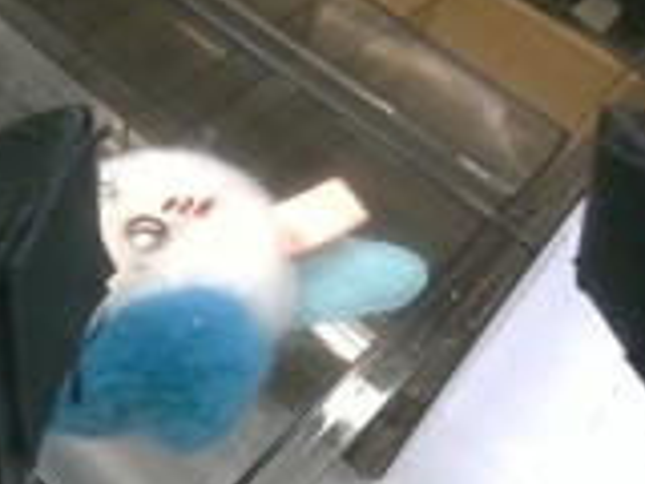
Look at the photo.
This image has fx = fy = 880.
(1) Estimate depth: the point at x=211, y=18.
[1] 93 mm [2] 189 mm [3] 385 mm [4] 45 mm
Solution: 2
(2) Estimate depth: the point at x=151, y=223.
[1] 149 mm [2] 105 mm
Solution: 1
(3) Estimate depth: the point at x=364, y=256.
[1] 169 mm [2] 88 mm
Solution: 1
